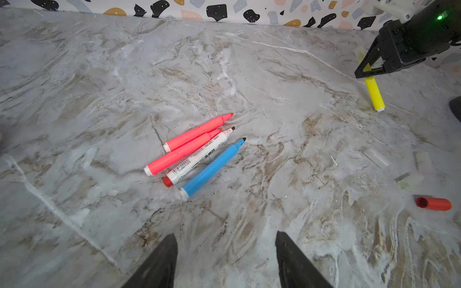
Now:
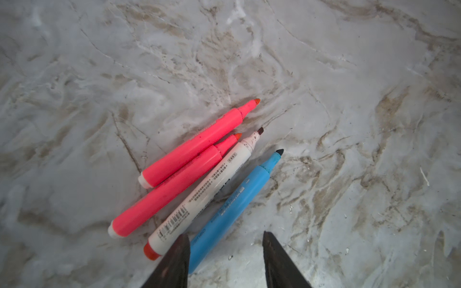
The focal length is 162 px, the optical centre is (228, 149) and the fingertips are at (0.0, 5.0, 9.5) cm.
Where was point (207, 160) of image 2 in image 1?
[202, 139]
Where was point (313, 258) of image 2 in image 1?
[264, 199]
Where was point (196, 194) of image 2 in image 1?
[195, 153]
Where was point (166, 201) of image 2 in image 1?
[177, 158]
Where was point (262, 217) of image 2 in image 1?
[233, 174]
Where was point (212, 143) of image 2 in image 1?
[206, 132]
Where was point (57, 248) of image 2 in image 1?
[110, 181]
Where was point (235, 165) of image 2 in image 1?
[217, 141]
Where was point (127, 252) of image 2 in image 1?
[151, 186]
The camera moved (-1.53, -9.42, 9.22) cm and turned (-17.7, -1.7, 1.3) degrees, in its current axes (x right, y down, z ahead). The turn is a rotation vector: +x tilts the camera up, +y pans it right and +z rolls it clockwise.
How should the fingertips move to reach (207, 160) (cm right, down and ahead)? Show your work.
In image 1: (202, 139)
Lens distortion: small
With the camera's turn undone = (202, 139) rotated by (17.7, 1.7, -1.3) degrees = (204, 87)
Disparity in y = 87 - 160 = -73 px
Pixels from centre = 87 - 149 = -62 px
Depth = (focal length * move down - pixels from centre * move ahead) / disparity = (162 * (-9.42) - (-62) * 9.22) / (-73) = (-1526.04 - (-571.64)) / (-73) = -954.4 / (-73) = 13.1 cm
Right of the camera = (x - centre x) * depth / focal length = (207 - 228) * 13.1 / 162 = -1.7 cm
Down from the camera = (y - centre y) * depth / focal length = (160 - 149) * 13.1 / 162 = 0.9 cm
From the fingertips = (right, down, depth) - fingertips = (-1.7, 0.9, 13.1) - (0.0, 5.0, 9.5) = (-1.7, -4.1, 3.6) cm
Would the fingertips close on that exact spot? no
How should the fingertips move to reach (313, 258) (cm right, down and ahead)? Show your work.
In image 1: (264, 199)
Lens distortion: small
With the camera's turn undone = (264, 199) rotated by (17.7, 1.7, -1.3) degrees = (268, 147)
Disparity in y = 147 - 258 = -111 px
Pixels from centre = 147 - 149 = -2 px
Depth = (focal length * move down - pixels from centre * move ahead) / disparity = (162 * (-9.42) - (-2) * 9.22) / (-111) = (-1526.04 - (-18.44)) / (-111) = -1507.6 / (-111) = 13.6 cm
Right of the camera ≈ 7.2 cm
Down from the camera ≈ 8.6 cm
From the fingertips = (right, down, depth) - fingertips = (7.2, 8.6, 13.6) - (0.0, 5.0, 9.5) = (7.2, 3.6, 4.1) cm
Would the fingertips close on that exact spot? no
